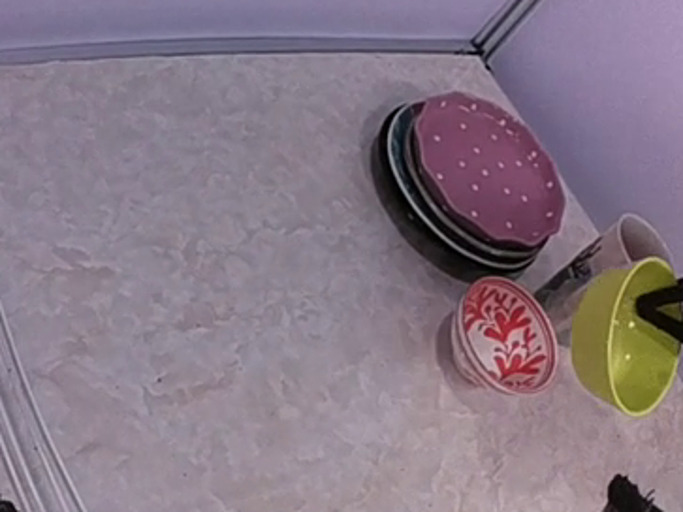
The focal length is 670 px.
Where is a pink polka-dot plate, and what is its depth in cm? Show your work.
Pixel: (486, 170)
Endpoints: (433, 99), (541, 243)
Size in the image = √((541 − 433)² + (243 − 99)²) = 180 px
Actual size ≈ 19.3 cm
Distance from the camera = focal length × actual size / size in the image = 670 × 19.3 / 180 = 71.8 cm
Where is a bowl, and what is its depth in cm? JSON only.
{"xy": [625, 360], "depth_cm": 42.6}
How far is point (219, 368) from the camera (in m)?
0.483
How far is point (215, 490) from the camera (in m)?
0.427
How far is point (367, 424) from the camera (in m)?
0.511
